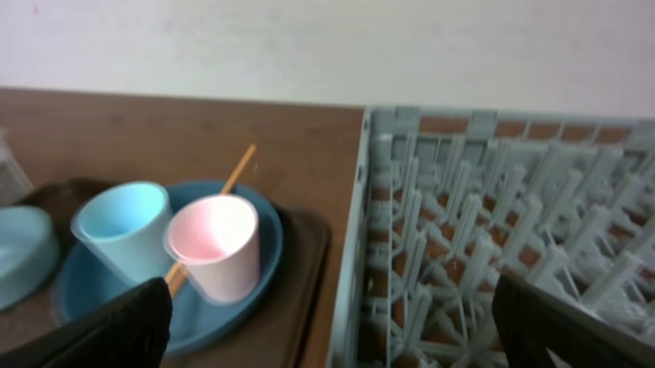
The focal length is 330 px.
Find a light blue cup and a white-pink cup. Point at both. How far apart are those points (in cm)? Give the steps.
Light blue cup: pixel (119, 224), depth ≈ 32.1 cm
White-pink cup: pixel (212, 234), depth ≈ 31.9 cm
Difference across the image ≈ 9.2 cm
Depth difference = 32.1 − 31.9 = 0.2 cm
Distance = √(difference across the image² + depth difference²) = √(9.2² + 0.2²) = 9.2 cm
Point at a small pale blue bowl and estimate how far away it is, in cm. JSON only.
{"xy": [42, 256], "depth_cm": 33.7}
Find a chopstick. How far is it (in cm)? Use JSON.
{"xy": [176, 275], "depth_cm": 31.7}
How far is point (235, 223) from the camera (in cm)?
31.3
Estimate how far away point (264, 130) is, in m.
0.564
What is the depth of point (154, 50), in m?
0.620
